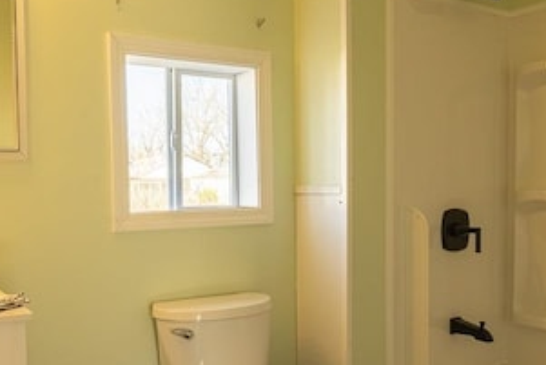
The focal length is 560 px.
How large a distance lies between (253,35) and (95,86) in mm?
676

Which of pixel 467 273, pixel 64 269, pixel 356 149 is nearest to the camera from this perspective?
pixel 64 269

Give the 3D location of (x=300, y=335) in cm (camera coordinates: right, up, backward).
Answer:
(10, -61, -223)

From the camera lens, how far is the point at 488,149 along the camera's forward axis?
2649 mm

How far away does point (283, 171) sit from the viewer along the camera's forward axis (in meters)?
2.23

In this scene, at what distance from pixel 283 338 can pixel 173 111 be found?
98 cm

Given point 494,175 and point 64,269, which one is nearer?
point 64,269

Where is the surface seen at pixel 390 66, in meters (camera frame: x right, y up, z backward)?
(0.42, 0.43, -2.22)

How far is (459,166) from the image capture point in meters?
2.51

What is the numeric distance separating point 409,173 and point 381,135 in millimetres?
222

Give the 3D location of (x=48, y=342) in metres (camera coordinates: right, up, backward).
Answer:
(-0.70, -0.50, -1.62)

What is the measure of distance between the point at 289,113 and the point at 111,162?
0.78 metres

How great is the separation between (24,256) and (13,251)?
0.04 metres

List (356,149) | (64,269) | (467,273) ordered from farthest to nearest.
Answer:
1. (467,273)
2. (356,149)
3. (64,269)

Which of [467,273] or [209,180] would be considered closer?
[209,180]

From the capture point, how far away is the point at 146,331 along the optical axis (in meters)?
1.82

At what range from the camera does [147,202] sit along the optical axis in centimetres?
197

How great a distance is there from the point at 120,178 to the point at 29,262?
1.30ft

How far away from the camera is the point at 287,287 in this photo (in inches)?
87.4

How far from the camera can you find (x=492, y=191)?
2669 mm

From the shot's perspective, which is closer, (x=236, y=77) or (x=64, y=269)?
(x=64, y=269)

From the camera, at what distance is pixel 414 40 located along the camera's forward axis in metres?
2.33

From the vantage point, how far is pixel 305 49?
2.22 metres
